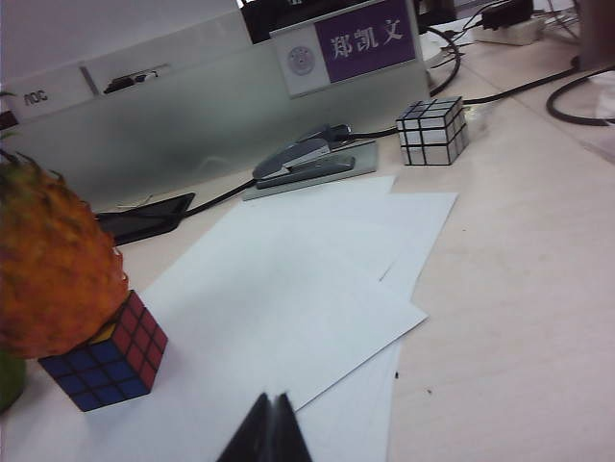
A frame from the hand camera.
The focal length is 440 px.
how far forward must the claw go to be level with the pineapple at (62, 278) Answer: Approx. 0.151 m.
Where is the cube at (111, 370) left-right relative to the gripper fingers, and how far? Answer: About 0.137 m left.
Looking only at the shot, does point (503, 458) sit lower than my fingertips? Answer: Yes.
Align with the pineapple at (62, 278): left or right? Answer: Left, I think.
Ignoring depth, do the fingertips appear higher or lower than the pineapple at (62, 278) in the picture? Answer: The fingertips are lower in the picture.
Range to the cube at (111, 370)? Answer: Its depth is about 0.312 m.
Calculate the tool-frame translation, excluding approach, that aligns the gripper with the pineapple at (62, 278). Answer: Go 0.149 m left and 0.086 m down.
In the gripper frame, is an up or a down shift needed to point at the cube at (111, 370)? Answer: Go down.
